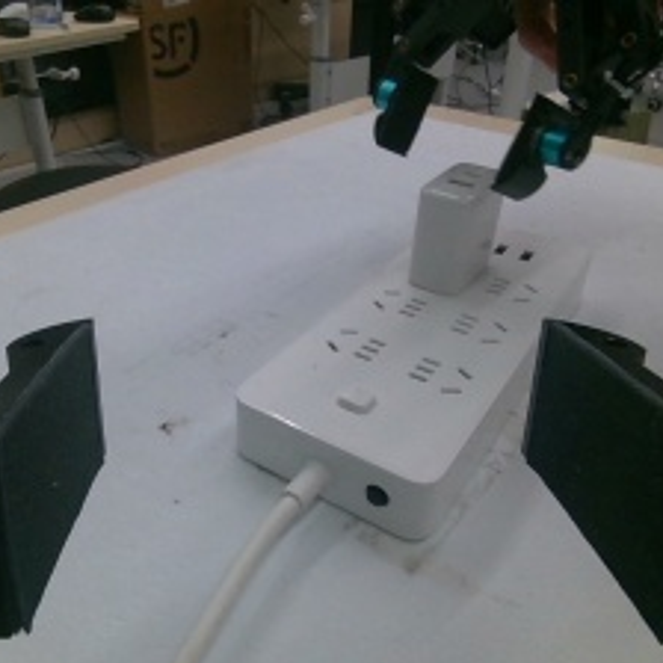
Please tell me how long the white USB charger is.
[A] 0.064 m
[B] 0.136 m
[A]
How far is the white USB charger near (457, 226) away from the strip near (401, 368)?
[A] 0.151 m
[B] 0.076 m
[B]
